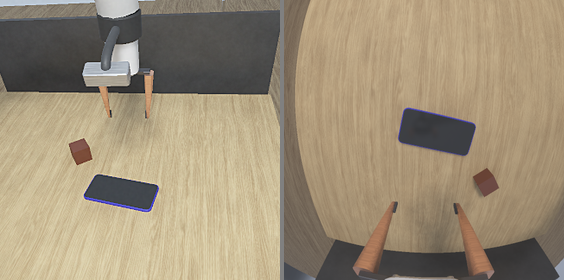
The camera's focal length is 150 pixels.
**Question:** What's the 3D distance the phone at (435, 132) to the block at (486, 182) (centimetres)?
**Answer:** 15.8 cm

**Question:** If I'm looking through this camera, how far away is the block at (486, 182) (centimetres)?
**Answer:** 31.4 cm

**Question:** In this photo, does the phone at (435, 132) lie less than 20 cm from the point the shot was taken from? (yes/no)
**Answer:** no

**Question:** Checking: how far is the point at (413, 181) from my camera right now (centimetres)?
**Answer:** 35.8 cm

